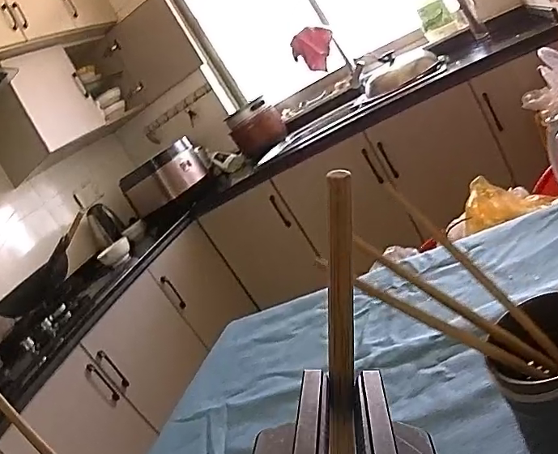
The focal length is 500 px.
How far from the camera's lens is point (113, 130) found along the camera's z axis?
94.01 inches

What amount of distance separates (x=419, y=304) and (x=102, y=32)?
2.17 meters

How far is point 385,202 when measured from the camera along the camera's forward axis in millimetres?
1617

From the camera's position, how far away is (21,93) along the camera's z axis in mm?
1658

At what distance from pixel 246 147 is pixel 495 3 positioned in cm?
116.9

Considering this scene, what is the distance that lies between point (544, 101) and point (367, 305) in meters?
0.88

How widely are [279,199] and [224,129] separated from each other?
0.68 m

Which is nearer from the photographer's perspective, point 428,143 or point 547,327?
point 547,327

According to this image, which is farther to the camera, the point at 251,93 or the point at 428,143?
the point at 251,93

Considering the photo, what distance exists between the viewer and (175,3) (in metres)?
2.19

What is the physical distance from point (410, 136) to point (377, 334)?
107.6 cm

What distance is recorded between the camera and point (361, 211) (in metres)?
1.66

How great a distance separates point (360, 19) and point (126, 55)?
3.672 feet

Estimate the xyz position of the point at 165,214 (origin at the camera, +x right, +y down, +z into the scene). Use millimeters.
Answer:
(-442, -51, 1905)

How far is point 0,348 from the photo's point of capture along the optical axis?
4.717 feet

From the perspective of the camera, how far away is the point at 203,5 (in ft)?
7.08

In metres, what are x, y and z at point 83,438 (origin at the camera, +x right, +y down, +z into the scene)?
(-0.513, 0.527, 1.125)

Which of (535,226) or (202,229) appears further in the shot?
(202,229)

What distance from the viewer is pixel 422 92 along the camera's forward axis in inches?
56.30

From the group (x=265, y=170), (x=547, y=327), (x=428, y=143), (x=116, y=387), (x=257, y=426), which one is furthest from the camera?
(x=265, y=170)

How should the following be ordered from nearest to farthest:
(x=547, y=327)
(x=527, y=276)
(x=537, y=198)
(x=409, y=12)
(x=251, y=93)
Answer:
(x=547, y=327) → (x=527, y=276) → (x=537, y=198) → (x=409, y=12) → (x=251, y=93)

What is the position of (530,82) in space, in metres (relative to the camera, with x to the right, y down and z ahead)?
(0.730, -0.440, 1.295)

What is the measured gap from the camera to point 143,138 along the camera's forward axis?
2.43 m
